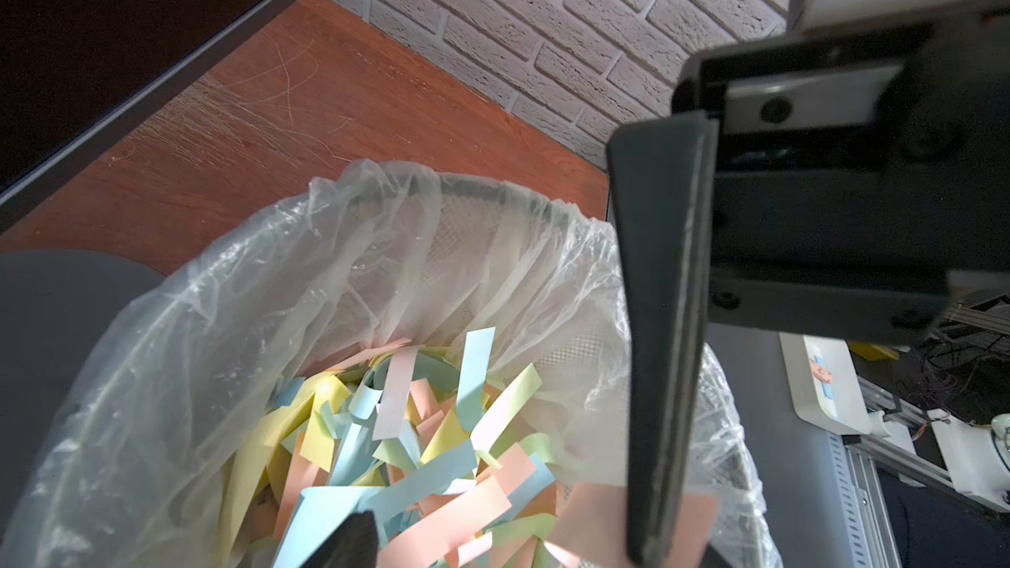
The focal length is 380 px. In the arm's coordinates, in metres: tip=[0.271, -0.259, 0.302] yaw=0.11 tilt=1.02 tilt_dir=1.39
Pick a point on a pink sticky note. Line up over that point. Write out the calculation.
Pink sticky note: pixel (447, 528)
Spot straight below the gripper: (418, 516)
Offset right in the image ~ 0.014 m
Offset up in the image ~ -0.006 m
Image right, in the arm's axes = (cos(yaw), sin(yaw)) = (cos(0.11), sin(0.11)) = (0.994, 0.110)
Image up, in the arm's axes = (-sin(yaw), cos(yaw)) = (-0.110, 0.994)
Move = offset right * image right + offset up * image up = 0.014 * (0.994, 0.110) + (-0.006) * (-0.110, 0.994) = (0.015, -0.004) m
Goal = tip + move = (0.271, -0.259) + (0.015, -0.004) = (0.286, -0.263) m
Distance to move = sqrt(0.015**2 + (-0.004)**2) = 0.016 m
Lined up before the move (within 0.02 m)? 0.016 < 0.02, so yes
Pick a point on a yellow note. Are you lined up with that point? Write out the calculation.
Yellow note: pixel (447, 434)
Spot straight below the gripper: (418, 516)
Offset right in the image ~ 0.017 m
Offset up in the image ~ 0.041 m
Image right, in the arm's axes = (cos(yaw), sin(yaw)) = (cos(0.11), sin(0.11)) = (0.994, 0.110)
Image up, in the arm's axes = (-sin(yaw), cos(yaw)) = (-0.110, 0.994)
Move = offset right * image right + offset up * image up = 0.017 * (0.994, 0.110) + 0.041 * (-0.110, 0.994) = (0.012, 0.043) m
Goal = tip + move = (0.271, -0.259) + (0.012, 0.043) = (0.283, -0.216) m
Distance to move = sqrt(0.012**2 + 0.043**2) = 0.045 m
Lined up (within 0.02 m)? 0.045 >= 0.02, so no
